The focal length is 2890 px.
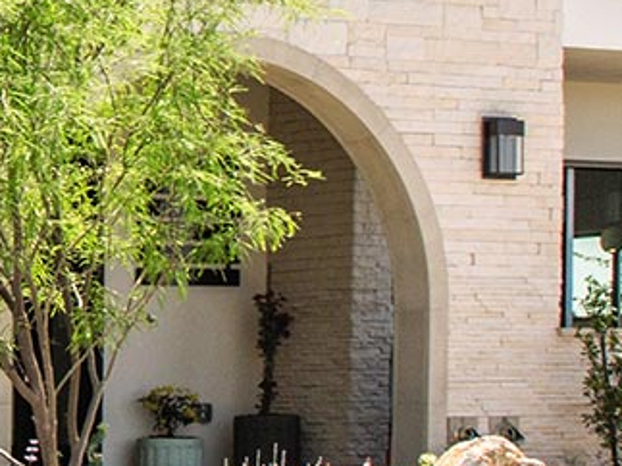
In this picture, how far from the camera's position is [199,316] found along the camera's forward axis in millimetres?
19938

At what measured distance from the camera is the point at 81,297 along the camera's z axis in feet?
40.9

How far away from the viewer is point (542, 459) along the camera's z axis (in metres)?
17.9

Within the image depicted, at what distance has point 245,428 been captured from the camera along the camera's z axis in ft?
64.7

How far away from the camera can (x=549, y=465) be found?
58.5ft

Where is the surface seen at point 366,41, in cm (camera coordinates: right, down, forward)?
(31, -110, 1701)

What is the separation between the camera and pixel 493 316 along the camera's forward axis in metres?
17.6

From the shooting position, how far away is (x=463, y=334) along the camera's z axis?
17.5 meters

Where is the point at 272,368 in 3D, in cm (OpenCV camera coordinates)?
(-27, 92, 1999)

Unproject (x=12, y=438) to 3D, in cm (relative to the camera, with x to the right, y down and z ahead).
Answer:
(-188, 131, 1843)

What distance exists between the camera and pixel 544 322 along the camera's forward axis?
703 inches

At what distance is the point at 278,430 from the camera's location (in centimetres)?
1950
